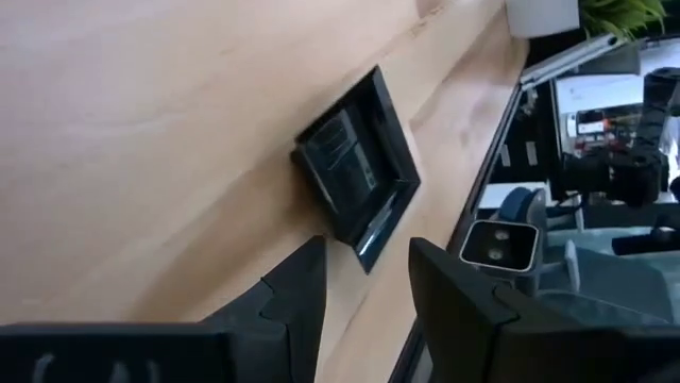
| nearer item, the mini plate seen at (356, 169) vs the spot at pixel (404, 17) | mini plate seen at (356, 169) |
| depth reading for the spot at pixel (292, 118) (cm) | 12.7 |
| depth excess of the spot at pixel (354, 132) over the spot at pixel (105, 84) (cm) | 6.6 |
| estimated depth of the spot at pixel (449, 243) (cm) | 24.8 |
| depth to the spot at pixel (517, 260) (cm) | 21.4 |
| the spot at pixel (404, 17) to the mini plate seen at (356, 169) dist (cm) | 10.8 |
